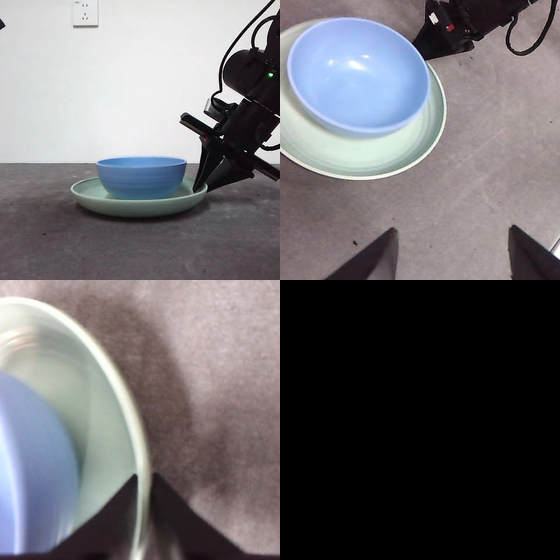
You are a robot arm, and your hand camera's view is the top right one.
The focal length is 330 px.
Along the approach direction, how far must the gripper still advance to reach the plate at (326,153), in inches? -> That'd be 8.1 in.
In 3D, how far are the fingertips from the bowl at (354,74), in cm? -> My estimate: 31.2 cm.
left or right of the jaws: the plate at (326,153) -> Left, judging by the image.
